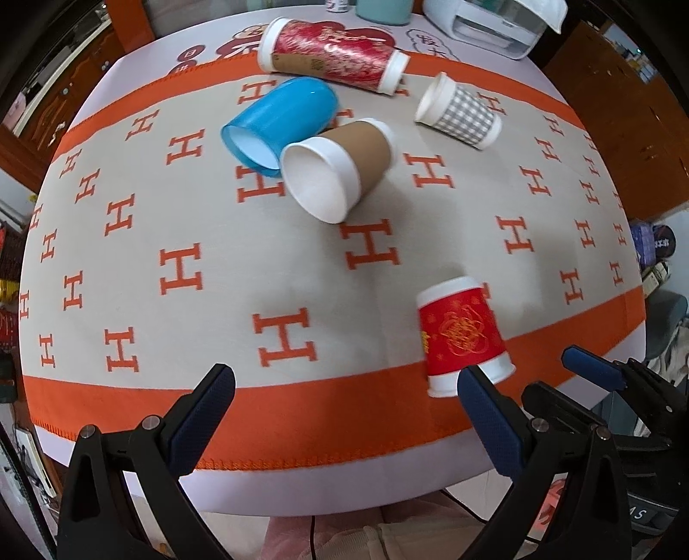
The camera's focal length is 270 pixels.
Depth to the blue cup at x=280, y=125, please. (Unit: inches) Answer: 7.0 inches or so.
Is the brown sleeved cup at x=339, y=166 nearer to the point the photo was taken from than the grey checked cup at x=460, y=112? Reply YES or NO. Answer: YES.
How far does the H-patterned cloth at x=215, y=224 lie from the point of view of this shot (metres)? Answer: Roughly 0.214 metres from the viewpoint.
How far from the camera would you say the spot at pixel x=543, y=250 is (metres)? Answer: It's 0.245 metres away.
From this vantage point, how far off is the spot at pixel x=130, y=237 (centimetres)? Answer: About 20.3 centimetres from the camera.
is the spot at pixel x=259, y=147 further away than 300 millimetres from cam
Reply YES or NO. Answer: NO.
